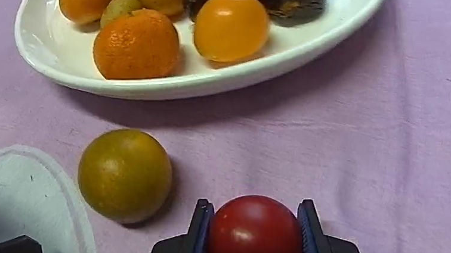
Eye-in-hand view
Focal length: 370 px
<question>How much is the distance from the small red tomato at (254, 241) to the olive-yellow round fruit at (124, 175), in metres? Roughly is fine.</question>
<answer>My estimate is 0.06 metres.</answer>
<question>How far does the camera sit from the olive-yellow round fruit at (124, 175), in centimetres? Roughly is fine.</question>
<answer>That's 13 centimetres.</answer>
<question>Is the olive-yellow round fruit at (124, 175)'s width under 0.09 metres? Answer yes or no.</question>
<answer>Yes</answer>
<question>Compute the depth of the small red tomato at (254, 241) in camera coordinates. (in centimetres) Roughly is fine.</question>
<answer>I'd estimate 10 centimetres.</answer>
